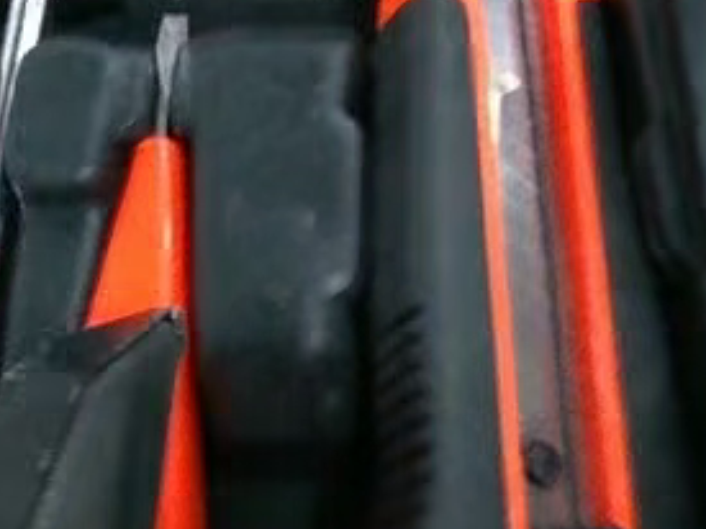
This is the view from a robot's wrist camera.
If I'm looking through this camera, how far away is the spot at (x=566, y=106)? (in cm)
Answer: 11.4 centimetres
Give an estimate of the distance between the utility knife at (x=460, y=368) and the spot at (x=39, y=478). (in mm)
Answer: 41 millimetres
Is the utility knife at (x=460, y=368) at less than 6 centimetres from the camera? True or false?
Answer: False
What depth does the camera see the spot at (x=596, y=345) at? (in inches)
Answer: 4.0 inches
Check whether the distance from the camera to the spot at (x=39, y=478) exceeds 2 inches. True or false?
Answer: True
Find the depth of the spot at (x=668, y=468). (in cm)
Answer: 9.8 centimetres
